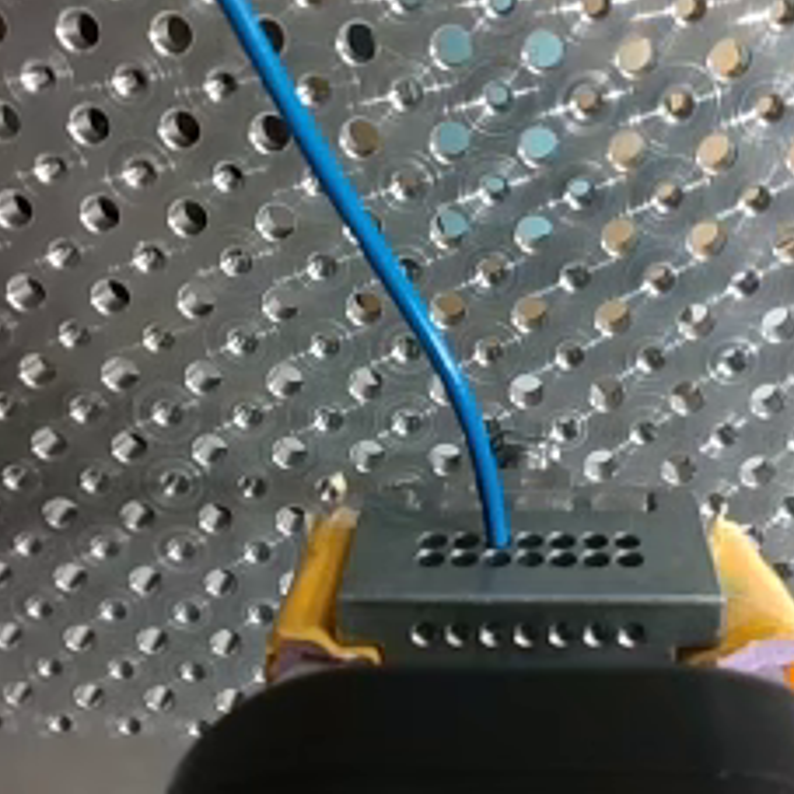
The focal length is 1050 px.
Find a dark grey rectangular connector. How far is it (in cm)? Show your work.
Location: (599, 592)
Edges: (343, 581), (714, 576)
Size in the image = √((714 - 343)² + (581 - 576)²) = 371 px
Physical size ≈ 3.9 cm
Distance = focal length · physical size / size in the image = 1050 · 3.9 / 371 = 11.0 cm
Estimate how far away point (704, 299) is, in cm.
25.5
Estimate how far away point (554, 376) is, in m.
0.263
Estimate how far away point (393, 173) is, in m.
0.243
